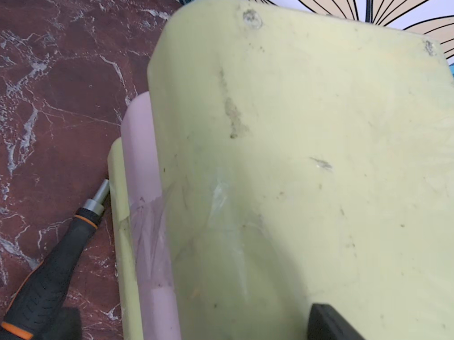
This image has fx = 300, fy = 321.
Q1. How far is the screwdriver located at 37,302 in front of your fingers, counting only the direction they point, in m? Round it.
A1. 0.10 m or so.

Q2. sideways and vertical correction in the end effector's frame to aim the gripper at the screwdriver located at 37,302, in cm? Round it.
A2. Shift 12 cm to the left and 12 cm down.

